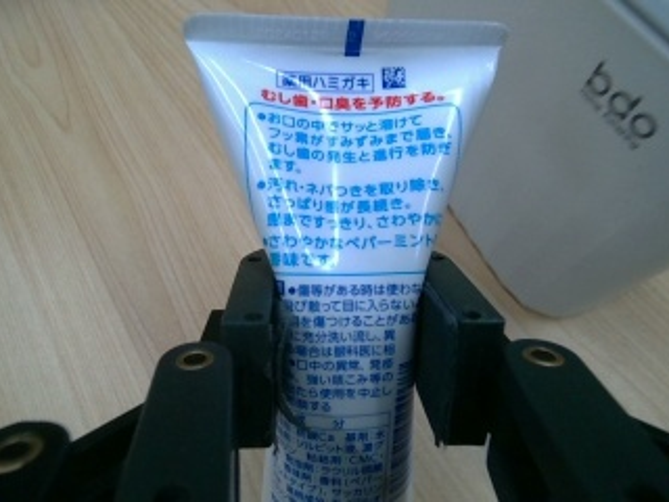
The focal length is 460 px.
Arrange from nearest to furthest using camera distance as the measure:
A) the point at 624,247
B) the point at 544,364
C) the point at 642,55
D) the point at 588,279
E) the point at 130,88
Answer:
the point at 544,364, the point at 642,55, the point at 624,247, the point at 588,279, the point at 130,88

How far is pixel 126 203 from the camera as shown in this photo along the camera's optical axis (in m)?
0.195

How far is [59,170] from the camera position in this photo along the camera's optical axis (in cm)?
19.9

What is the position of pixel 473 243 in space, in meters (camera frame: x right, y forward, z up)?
(0.058, 0.196, 0.003)

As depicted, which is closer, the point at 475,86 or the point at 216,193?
the point at 475,86

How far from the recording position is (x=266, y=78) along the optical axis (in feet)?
0.249

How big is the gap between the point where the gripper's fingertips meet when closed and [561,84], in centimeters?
7.5

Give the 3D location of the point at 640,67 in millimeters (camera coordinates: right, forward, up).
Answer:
(64, 99, 38)

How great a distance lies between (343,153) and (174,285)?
0.126 m

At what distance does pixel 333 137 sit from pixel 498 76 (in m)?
0.087

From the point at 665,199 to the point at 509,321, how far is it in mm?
85

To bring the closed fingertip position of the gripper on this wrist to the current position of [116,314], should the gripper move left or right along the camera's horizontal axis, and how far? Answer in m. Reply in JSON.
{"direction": "left", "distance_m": 0.088}

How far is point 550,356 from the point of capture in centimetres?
7.2

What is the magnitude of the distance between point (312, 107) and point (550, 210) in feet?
0.320

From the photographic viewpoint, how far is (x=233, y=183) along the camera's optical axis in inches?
7.98

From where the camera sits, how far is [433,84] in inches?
3.06

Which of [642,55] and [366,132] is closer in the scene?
[366,132]

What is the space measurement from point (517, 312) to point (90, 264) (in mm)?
175

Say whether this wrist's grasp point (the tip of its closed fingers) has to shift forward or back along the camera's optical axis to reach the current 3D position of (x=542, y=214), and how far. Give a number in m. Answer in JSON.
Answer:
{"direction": "forward", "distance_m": 0.035}

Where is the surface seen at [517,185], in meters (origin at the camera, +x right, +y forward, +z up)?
(0.060, 0.153, 0.022)

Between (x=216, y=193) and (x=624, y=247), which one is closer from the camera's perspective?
(x=624, y=247)

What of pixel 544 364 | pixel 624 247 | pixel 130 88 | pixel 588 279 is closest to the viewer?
pixel 544 364

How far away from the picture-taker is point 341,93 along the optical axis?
3.01 inches

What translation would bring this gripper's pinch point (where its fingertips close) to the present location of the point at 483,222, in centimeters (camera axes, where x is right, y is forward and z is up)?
(5.7, 6.9, 1.7)

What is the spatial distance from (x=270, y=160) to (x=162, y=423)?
4.5cm

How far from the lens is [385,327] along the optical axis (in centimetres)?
8.5

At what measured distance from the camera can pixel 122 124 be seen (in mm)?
212
